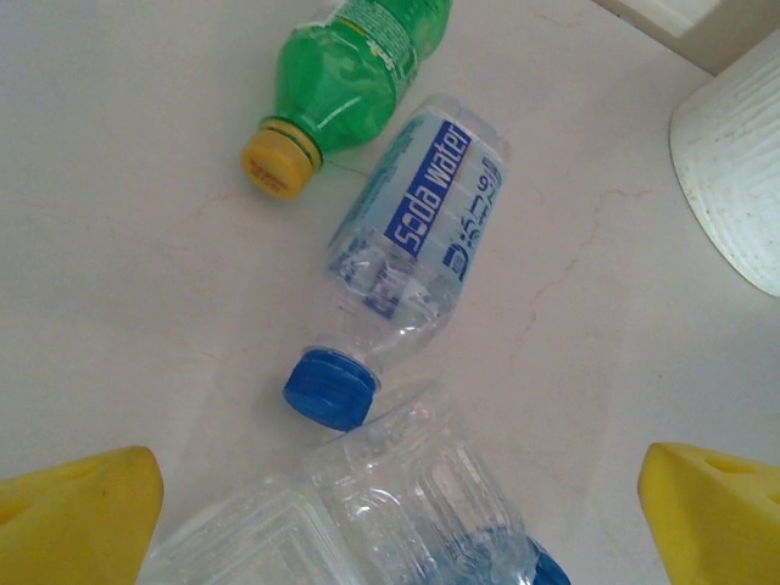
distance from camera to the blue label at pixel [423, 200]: 7.7 in.
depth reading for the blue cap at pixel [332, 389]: 6.5 in.
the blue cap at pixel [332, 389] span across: 1.2 in.
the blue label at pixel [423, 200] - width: 0.6 in.
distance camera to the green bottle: 8.1 in.
